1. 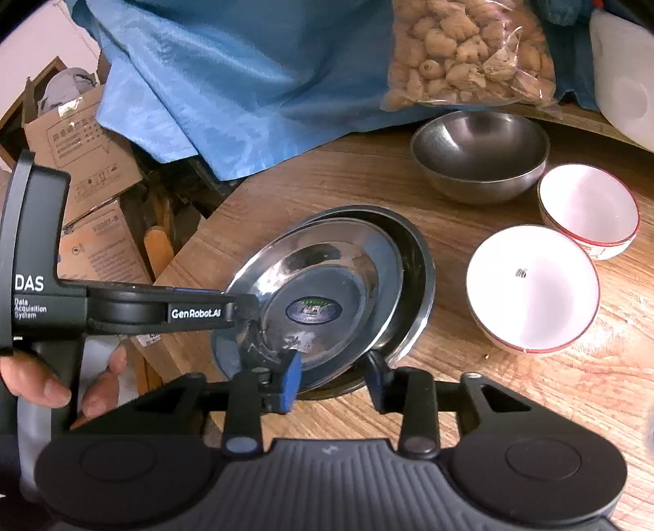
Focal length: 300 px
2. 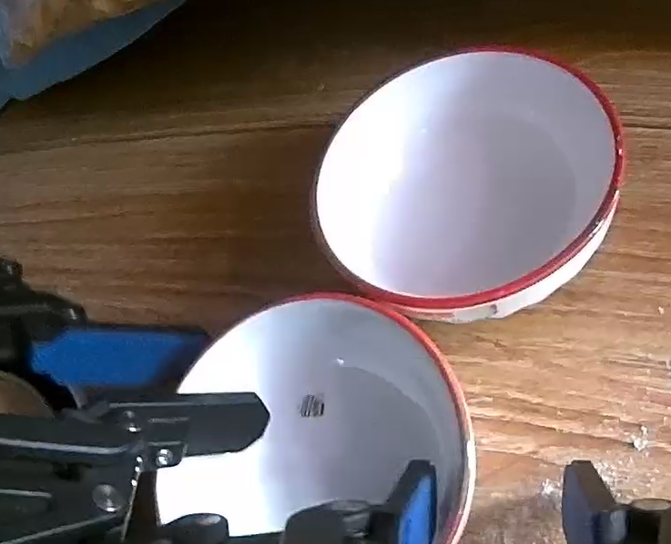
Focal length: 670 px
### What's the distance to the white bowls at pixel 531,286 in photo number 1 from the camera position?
7 inches.

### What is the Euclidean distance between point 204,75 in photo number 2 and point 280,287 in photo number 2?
5 inches.

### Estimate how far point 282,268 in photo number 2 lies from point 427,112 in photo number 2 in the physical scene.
3 inches.

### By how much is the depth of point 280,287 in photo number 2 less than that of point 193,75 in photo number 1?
4 inches.

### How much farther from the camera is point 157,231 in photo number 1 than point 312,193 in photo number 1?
3 inches.

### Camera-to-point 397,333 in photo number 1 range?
6 inches.

